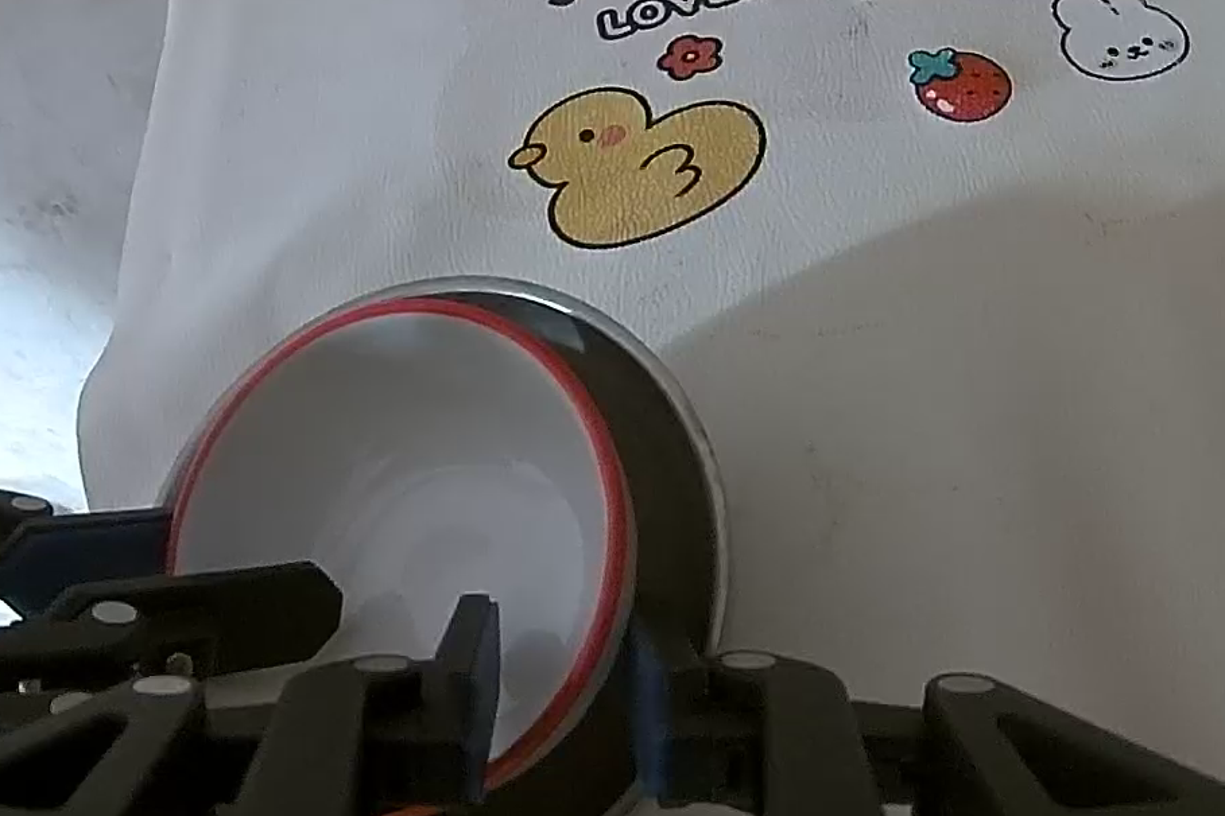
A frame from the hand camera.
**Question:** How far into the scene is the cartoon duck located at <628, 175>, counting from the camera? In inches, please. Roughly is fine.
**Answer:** It's about 11 in away.

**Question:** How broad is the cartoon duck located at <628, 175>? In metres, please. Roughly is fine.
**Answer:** Close to 0.06 m.

